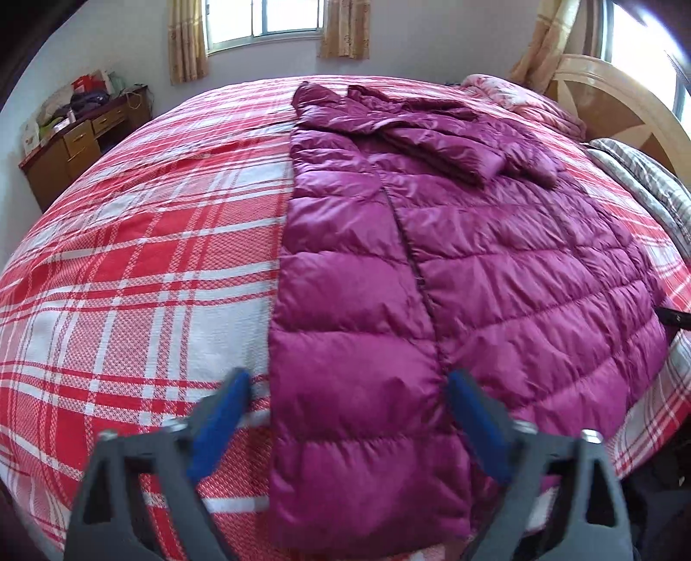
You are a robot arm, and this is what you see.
How far back from the lens is the point at (421, 77)? In inches, please.
Answer: 60.9
How far is the point at (443, 338) from me, looking through this camera? In inches, please.
Answer: 4.6
Give the depth of the point at (473, 483) relative to the camera. In inches, please.
Answer: 3.1
